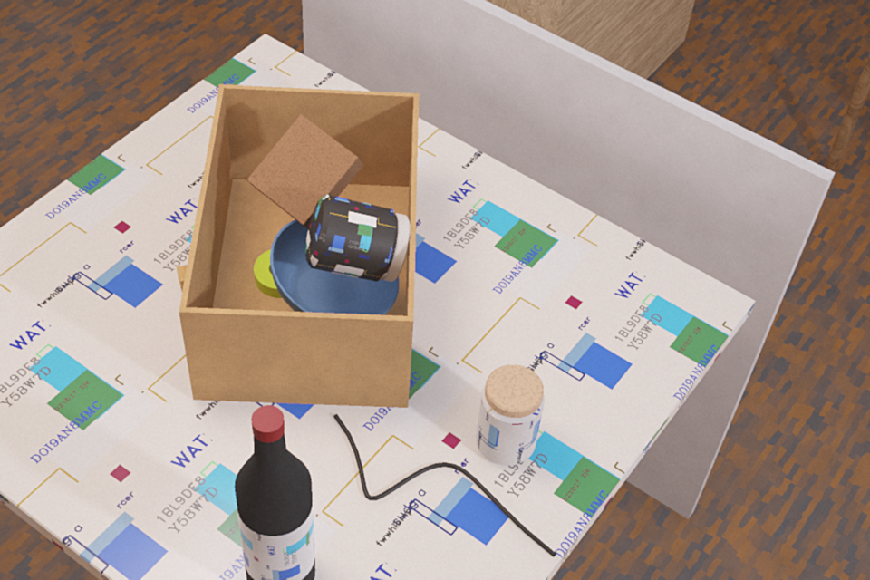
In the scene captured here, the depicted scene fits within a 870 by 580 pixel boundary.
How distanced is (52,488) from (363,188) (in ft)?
1.959

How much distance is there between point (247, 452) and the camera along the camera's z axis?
1.479 meters

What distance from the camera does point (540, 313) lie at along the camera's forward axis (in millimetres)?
1639

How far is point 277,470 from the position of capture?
119.4 centimetres

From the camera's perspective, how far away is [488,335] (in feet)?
5.283

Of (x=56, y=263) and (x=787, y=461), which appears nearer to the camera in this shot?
(x=56, y=263)

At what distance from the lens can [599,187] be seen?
6.152 ft

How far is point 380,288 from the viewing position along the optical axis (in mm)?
1582

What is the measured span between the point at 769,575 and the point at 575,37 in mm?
1094

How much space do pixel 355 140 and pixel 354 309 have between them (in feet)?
0.854

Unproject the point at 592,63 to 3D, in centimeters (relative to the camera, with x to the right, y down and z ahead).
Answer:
(21.6, -31.1, 173.2)

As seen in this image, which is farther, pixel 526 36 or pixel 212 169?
pixel 526 36

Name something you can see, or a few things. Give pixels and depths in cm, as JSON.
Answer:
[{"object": "box", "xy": [304, 169], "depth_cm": 154.0}, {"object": "bottle", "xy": [275, 505], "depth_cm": 121.0}]

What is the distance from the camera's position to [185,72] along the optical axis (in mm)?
2973

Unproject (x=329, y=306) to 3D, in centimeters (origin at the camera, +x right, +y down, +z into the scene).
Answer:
(-13.1, 2.1, 156.2)

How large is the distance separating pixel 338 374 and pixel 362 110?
382 mm

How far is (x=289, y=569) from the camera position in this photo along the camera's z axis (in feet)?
4.277

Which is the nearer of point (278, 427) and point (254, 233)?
point (278, 427)
